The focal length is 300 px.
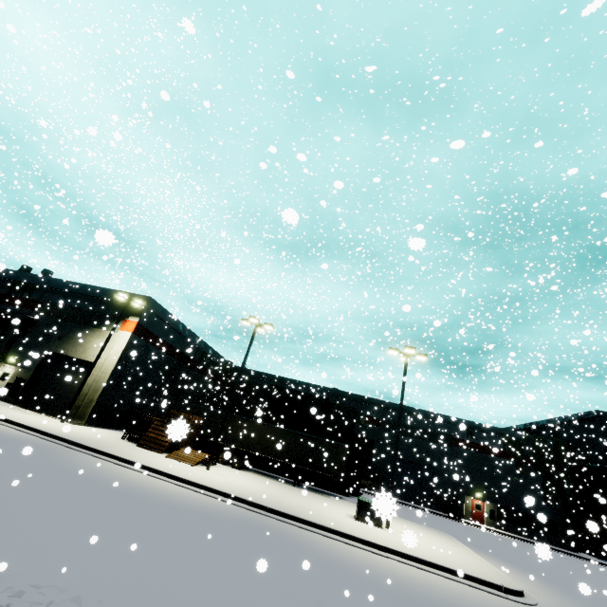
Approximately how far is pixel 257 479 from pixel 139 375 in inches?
575

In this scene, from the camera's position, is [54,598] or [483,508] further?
[483,508]

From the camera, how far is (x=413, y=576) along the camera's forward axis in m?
10.4

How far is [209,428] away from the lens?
27.7 metres

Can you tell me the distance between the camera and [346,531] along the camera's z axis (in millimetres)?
12641

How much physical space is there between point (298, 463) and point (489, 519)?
84.4 feet

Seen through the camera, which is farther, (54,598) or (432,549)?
(432,549)

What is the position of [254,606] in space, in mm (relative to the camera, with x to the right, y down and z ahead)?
(-945, 5862, 5871)

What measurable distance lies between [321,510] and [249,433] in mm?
12617

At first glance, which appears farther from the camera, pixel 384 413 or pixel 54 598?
pixel 384 413

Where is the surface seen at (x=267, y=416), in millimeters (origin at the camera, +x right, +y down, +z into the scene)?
(-3748, 11944, 31984)

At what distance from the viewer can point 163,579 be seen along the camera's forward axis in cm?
590

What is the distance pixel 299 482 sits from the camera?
984 inches

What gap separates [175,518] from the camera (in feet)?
31.1

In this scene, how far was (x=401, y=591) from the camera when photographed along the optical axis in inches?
345

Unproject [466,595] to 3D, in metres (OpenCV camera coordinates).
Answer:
(5.36, 9.62, 10.01)

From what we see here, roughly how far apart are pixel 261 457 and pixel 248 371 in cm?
2273

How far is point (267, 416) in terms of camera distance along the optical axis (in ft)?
105

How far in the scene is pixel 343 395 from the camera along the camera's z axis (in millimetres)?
42125

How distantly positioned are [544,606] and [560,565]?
658 inches

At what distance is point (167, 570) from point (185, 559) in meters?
0.81

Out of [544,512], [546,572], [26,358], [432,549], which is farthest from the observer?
[544,512]

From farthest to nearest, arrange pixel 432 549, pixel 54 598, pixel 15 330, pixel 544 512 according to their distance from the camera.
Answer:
pixel 544 512
pixel 432 549
pixel 15 330
pixel 54 598
